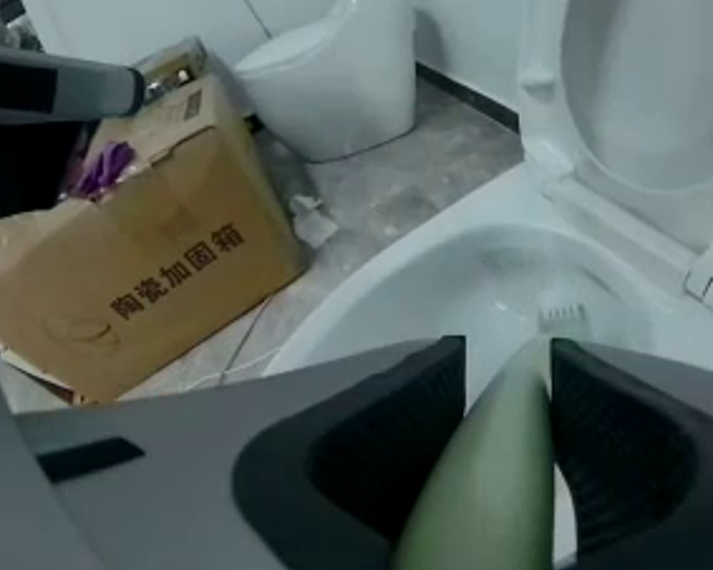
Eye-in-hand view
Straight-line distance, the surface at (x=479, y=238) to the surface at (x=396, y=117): 1.04 meters.
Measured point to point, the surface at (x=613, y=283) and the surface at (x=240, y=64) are 1.40 meters apart.
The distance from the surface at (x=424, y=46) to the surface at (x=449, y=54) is 0.21 meters.
